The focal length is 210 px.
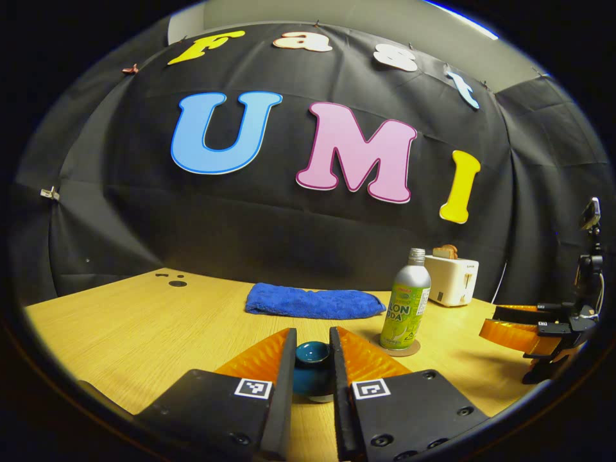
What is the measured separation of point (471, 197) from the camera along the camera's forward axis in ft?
2.096

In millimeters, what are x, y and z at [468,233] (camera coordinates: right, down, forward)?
(644, 5, 649)

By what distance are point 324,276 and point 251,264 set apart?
236 millimetres

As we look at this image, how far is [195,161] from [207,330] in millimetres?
539

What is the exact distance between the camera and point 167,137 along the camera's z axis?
0.510 m

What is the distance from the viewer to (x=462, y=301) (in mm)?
493

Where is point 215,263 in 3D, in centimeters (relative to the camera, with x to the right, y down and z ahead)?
(-30.8, 11.9, 63.2)

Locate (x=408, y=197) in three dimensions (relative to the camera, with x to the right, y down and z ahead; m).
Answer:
(0.337, -0.132, 0.635)

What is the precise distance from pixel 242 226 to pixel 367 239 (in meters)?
0.397

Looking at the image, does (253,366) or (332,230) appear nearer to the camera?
(253,366)

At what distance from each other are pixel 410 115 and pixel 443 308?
2.636 feet

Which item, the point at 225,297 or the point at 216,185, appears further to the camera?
the point at 216,185

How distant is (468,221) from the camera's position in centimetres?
64.6

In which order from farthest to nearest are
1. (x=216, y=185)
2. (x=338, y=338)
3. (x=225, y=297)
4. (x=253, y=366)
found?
(x=216, y=185)
(x=225, y=297)
(x=338, y=338)
(x=253, y=366)

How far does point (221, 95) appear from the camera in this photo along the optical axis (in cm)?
52.7

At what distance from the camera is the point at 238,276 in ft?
2.104

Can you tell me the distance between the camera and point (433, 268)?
617 millimetres

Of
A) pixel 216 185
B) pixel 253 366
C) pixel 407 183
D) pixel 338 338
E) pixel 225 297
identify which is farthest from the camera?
pixel 407 183

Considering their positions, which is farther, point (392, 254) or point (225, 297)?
point (392, 254)

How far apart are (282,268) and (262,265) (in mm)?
62

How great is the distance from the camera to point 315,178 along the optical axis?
602mm

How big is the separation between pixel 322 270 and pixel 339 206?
0.760ft

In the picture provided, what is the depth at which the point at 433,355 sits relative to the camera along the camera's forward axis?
9.26 inches
